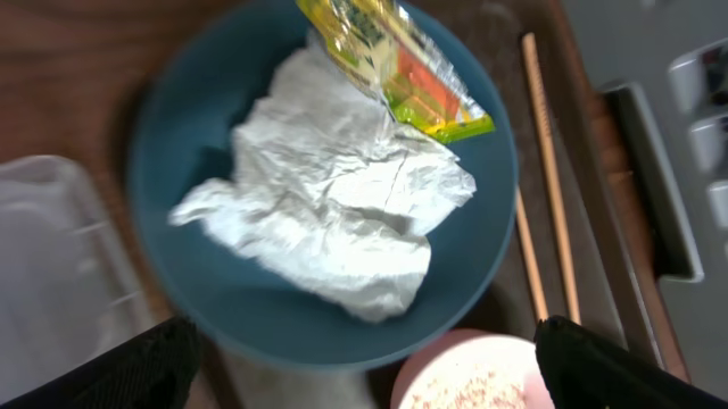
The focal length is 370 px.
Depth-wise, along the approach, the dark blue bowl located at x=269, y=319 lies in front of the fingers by nine centimetres.
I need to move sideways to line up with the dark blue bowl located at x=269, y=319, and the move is five centimetres left.
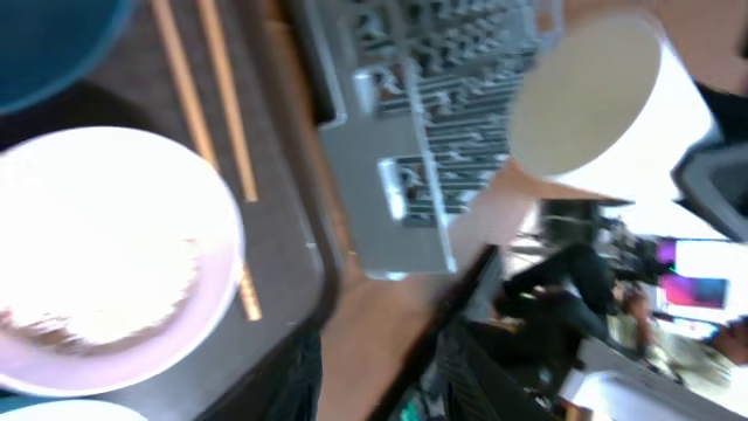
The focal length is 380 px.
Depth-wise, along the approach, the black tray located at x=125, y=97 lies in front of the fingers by fifteen centimetres.
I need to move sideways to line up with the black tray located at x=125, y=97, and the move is fourteen centimetres left.
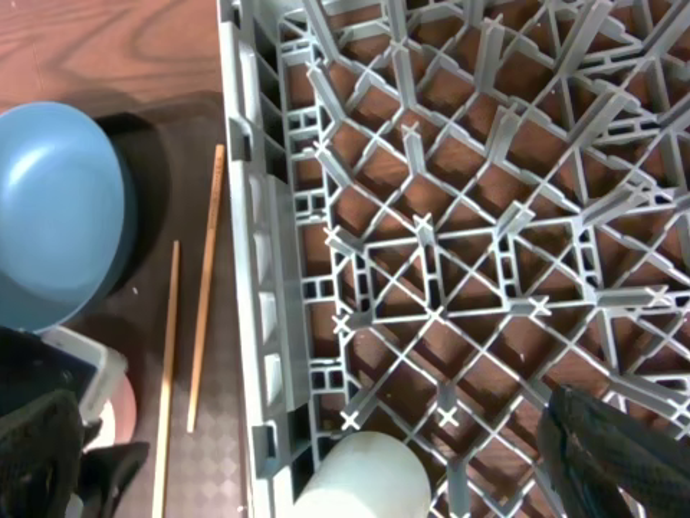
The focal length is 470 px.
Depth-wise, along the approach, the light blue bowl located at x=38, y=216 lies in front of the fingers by thirty-five centimetres.
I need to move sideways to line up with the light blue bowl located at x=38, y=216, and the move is twenty-six centimetres left.
